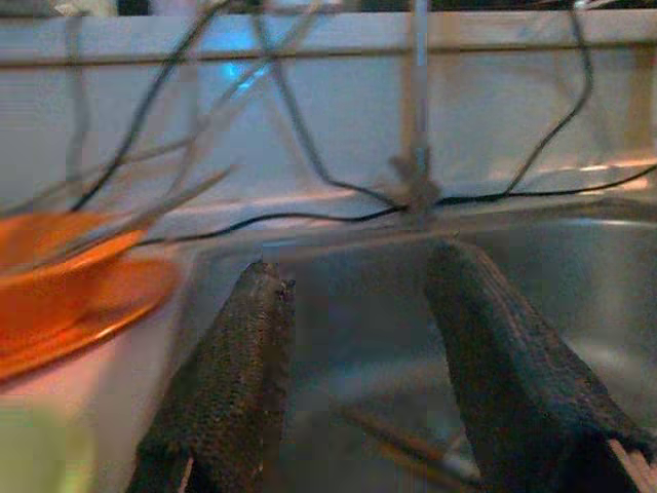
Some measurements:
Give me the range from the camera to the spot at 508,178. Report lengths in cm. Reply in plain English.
In camera coordinates, the spot at 508,178 has a depth of 57.5cm.
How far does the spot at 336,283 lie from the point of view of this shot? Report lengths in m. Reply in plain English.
From the lens, the spot at 336,283 is about 0.444m away.
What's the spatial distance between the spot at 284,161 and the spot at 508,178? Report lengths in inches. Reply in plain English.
The spot at 508,178 lies at a distance from the spot at 284,161 of about 12.4in.
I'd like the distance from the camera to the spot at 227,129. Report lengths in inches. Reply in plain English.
Relative to the camera, the spot at 227,129 sits at a depth of 18.3in.
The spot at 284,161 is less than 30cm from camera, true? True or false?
False
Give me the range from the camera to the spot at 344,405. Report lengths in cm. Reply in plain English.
The distance from the camera to the spot at 344,405 is 44.4cm.
